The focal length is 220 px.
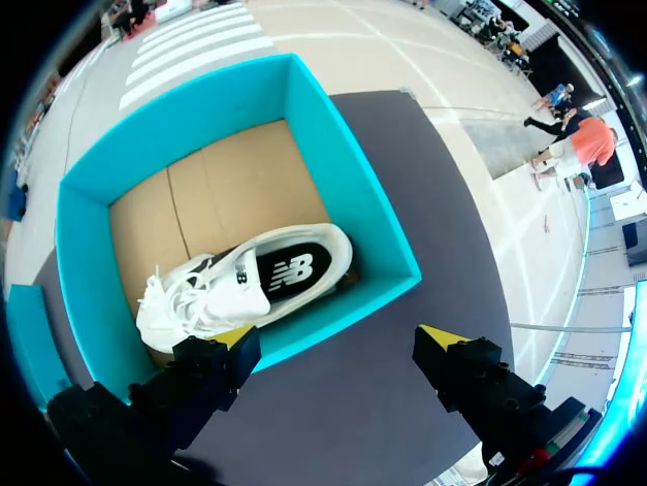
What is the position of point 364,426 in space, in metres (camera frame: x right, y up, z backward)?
(0.064, -0.314, -0.268)

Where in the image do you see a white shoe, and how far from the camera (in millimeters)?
(243, 282), 173 millimeters

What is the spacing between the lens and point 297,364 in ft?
0.890

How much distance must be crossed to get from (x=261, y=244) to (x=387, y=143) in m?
0.299

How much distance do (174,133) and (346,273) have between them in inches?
12.42

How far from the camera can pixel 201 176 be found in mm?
281

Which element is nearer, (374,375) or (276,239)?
(276,239)

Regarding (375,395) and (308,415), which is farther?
(375,395)

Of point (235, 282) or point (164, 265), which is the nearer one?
point (235, 282)

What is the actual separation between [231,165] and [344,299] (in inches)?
9.78

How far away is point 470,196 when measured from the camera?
0.382 m

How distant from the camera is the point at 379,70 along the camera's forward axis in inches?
54.57

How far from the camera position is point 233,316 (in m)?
0.173

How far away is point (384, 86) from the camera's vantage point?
135.3cm

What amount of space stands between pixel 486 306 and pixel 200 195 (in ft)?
1.852

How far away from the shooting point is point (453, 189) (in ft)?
1.225

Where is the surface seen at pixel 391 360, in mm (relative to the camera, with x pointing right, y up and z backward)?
(106, -186, -296)

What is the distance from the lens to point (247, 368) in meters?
0.088
